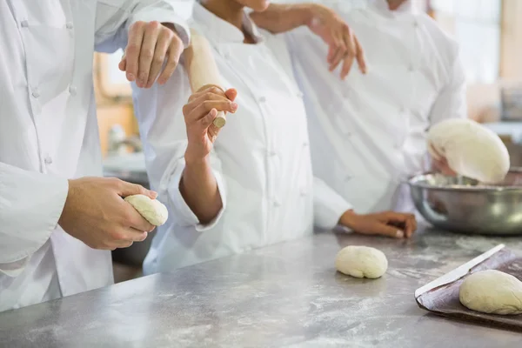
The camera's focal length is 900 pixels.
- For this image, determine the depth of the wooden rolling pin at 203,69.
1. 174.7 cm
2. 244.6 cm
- 1
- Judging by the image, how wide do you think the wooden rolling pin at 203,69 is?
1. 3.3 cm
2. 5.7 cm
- 2
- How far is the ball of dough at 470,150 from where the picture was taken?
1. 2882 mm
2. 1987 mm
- 2
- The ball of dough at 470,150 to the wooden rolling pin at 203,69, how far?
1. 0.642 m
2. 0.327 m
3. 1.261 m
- 1
